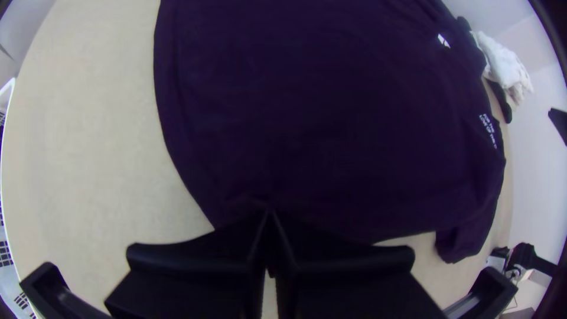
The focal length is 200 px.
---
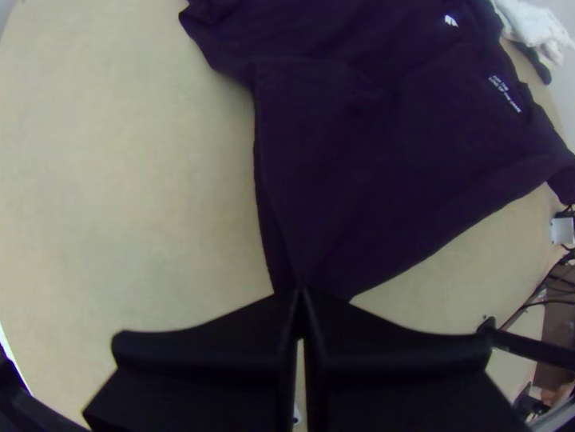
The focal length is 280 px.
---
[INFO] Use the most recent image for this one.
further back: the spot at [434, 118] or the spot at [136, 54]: the spot at [434, 118]
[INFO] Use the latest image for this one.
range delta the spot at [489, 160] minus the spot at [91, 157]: 4.7 cm
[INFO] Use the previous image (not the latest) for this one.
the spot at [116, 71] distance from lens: 13.7 cm
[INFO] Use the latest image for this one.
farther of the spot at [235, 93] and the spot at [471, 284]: the spot at [471, 284]
